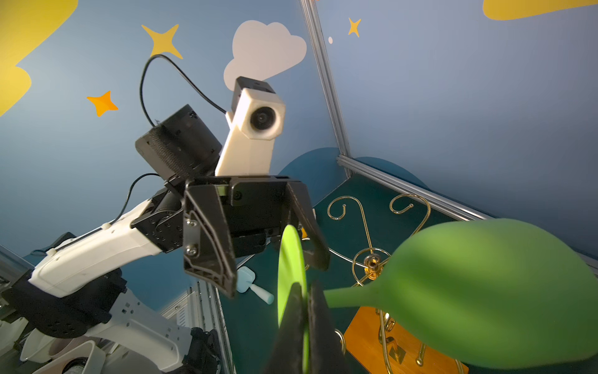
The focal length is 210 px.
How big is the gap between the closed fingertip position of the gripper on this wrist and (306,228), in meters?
0.095

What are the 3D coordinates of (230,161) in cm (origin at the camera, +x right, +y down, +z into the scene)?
(-6.3, -0.9, 18.7)

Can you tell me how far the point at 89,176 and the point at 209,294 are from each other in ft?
1.644

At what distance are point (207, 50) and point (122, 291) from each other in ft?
1.904

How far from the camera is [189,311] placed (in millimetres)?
721

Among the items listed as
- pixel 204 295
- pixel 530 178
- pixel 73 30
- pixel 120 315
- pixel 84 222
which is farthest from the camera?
pixel 204 295

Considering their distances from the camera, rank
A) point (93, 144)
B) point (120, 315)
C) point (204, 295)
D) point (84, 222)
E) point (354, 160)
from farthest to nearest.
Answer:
1. point (354, 160)
2. point (204, 295)
3. point (84, 222)
4. point (93, 144)
5. point (120, 315)

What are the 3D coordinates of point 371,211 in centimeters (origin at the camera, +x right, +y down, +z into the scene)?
(26.2, 13.9, 78.3)

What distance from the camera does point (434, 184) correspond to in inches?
25.89

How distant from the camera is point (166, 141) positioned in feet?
0.700

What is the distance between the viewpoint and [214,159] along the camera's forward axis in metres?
0.232

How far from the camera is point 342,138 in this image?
36.54 inches

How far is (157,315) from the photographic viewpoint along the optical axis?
16.67 inches

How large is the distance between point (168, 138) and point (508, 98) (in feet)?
1.910

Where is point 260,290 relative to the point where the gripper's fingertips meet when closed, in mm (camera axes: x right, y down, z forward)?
(-129, 302, 569)

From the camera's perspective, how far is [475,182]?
1.795ft

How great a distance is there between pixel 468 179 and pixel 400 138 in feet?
0.692

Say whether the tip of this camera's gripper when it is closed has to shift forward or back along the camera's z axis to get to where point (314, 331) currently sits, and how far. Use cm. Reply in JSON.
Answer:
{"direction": "back", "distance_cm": 2.9}

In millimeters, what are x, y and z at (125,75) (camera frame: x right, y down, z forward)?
(-453, -230, 537)

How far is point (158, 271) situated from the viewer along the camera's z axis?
28.63 inches

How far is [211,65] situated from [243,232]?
23.29 inches

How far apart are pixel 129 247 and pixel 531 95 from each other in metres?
0.691

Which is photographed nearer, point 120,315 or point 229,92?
point 120,315

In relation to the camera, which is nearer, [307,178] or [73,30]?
[73,30]

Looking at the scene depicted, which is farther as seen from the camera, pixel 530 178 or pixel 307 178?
pixel 307 178

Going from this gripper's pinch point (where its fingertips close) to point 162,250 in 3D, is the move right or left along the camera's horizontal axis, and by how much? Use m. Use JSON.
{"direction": "left", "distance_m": 0.185}

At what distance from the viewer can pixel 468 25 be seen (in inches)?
15.78
